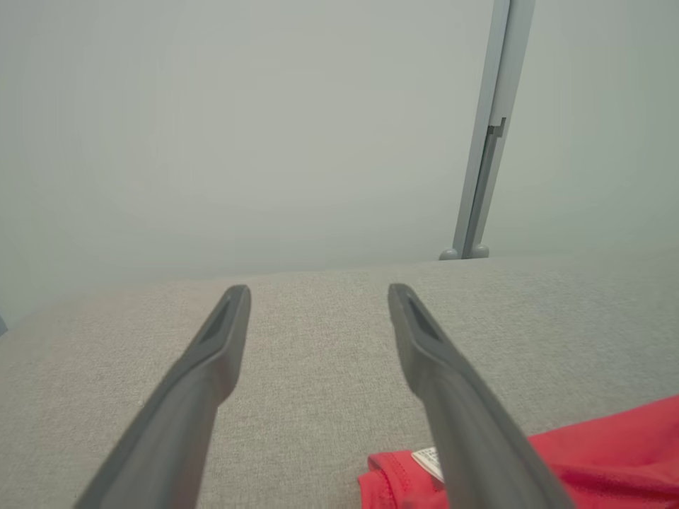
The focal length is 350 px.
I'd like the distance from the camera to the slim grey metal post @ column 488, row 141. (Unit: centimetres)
Estimated at 69.0 centimetres.

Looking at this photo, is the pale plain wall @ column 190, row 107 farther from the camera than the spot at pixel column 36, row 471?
yes

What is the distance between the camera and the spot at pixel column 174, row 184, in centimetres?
Somewhere near 60.0 centimetres.

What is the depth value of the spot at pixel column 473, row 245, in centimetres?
I'd estimate 78.3 centimetres.

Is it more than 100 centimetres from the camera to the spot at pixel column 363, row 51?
no

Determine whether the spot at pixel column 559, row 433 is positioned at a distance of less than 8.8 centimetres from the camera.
no

